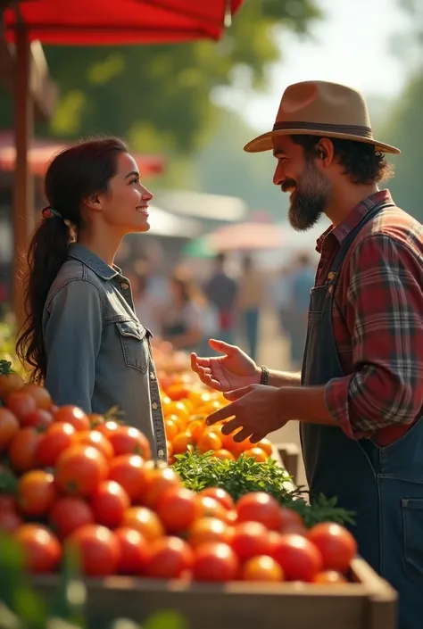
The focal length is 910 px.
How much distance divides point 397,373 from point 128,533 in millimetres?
978

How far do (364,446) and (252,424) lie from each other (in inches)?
14.3

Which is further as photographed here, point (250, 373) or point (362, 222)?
point (250, 373)

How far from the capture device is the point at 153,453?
3311mm

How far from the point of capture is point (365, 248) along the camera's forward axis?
8.95ft

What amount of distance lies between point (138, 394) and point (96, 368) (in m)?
0.19

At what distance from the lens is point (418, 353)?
261 centimetres

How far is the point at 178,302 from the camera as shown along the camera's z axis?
1138cm

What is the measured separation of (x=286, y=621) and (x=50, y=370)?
1.44 m

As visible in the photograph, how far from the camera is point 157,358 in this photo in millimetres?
7598

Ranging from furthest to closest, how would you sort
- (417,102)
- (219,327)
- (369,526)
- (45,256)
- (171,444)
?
(417,102)
(219,327)
(171,444)
(45,256)
(369,526)

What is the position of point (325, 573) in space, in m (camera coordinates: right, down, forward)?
(0.25, 0.57, 1.98)

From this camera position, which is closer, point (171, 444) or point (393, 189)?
point (171, 444)

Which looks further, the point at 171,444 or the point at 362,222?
the point at 171,444

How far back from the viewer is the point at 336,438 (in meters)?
2.91

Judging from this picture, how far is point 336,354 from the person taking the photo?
2.89 m

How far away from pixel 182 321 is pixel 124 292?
25.8ft

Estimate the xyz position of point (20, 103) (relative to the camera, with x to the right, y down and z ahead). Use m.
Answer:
(-1.42, -1.58, 6.77)

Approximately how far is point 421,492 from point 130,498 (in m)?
1.04

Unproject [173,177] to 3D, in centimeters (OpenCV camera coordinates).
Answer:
(-176, -634, 4209)

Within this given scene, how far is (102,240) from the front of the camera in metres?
3.38

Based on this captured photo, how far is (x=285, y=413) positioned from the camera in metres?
2.75

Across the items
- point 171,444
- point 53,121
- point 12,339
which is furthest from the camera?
point 53,121
